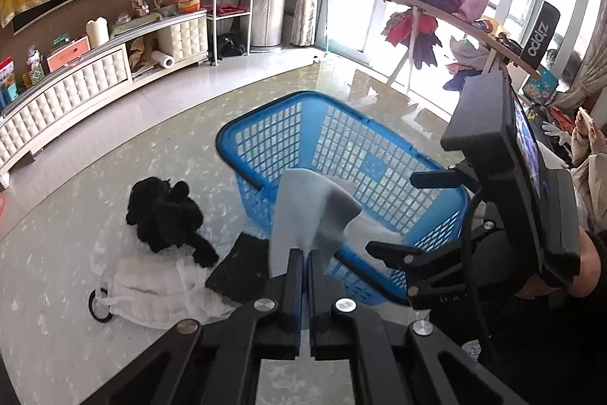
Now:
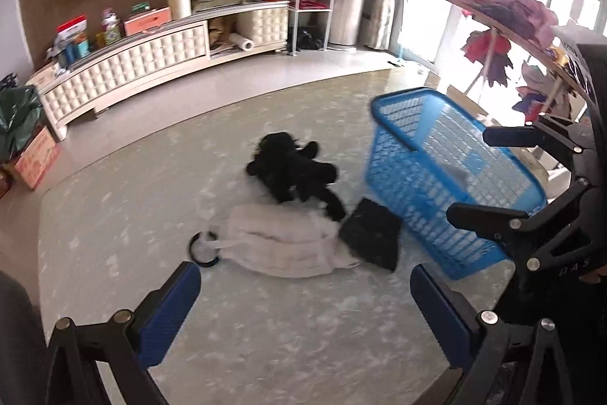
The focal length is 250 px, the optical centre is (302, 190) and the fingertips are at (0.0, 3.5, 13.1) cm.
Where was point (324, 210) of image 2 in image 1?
[192, 257]
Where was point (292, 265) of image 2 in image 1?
[170, 317]
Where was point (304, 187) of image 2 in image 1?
[171, 235]
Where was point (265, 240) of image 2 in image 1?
[144, 294]
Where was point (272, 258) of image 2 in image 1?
[151, 311]
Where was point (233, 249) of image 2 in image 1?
[119, 306]
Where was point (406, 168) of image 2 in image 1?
[267, 202]
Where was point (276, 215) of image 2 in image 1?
[151, 267]
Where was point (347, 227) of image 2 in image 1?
[218, 272]
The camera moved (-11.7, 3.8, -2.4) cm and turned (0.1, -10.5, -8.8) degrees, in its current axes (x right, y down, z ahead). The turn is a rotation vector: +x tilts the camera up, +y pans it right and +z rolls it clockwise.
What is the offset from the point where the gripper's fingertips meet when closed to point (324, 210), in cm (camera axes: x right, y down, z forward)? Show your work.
Same point in image 1: (192, 257)
Lens distortion: too large to triangulate
Estimated depth ≈ 32.0 cm
Right of the camera = (x - centre x) * depth / focal length = (324 - 302) * 32.0 / 250 = 2.8 cm
Down from the camera = (y - centre y) * depth / focal length = (210 - 190) * 32.0 / 250 = 2.6 cm
From the fingertips = (right, down, depth) - fingertips = (2.8, 2.6, 32.0) - (0.0, 3.5, 13.1) = (2.8, -0.9, 18.9) cm
Would closing now pinch that exact spot? no
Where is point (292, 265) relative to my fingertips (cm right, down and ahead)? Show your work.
Same point in image 1: (170, 317)
Lens distortion: too large to triangulate
Estimated depth ≈ 28.1 cm
Right of the camera ≈ -1.2 cm
Down from the camera ≈ 8.7 cm
From the fingertips = (right, down, depth) - fingertips = (-1.2, 8.7, 28.1) - (0.0, 3.5, 13.1) = (-1.2, 5.2, 15.0) cm
Would closing now pinch that exact spot? no
